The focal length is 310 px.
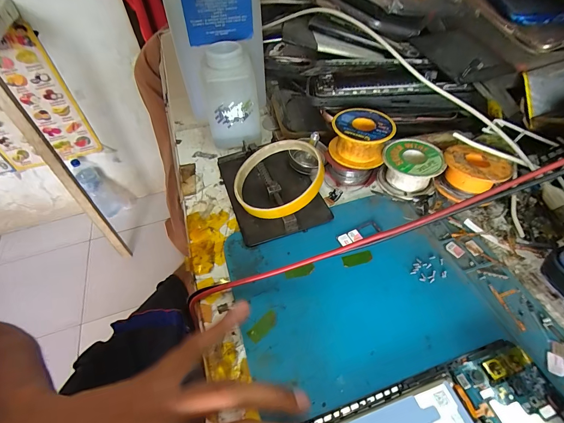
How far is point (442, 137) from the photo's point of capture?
293mm

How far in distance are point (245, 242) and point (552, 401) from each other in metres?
0.212

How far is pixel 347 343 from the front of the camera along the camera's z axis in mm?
199

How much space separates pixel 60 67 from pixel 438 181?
141.5 centimetres

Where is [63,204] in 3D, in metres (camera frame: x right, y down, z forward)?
(-1.086, -0.034, 1.523)

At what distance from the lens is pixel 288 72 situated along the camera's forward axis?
0.388 m

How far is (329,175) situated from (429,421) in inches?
8.09

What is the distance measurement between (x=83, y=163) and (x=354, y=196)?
152.1cm

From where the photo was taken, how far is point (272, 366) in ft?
0.625

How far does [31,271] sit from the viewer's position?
4.749ft

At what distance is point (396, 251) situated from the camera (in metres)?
0.241

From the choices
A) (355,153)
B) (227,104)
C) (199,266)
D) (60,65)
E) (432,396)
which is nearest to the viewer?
(432,396)

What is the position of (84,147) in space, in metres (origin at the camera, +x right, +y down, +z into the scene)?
(-0.881, -0.286, 1.373)

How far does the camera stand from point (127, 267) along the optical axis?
5.108 feet

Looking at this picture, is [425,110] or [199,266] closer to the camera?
[199,266]

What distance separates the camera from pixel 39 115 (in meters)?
1.225

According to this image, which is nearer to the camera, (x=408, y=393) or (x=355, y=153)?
(x=408, y=393)

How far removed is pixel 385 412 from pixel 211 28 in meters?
0.354

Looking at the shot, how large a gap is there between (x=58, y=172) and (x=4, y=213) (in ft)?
2.606

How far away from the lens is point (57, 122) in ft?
4.153

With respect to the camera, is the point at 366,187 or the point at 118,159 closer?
the point at 366,187

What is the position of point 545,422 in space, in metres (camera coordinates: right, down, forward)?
(0.139, 0.112, 0.162)

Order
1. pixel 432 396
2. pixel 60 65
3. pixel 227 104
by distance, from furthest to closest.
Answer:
pixel 60 65 > pixel 227 104 > pixel 432 396
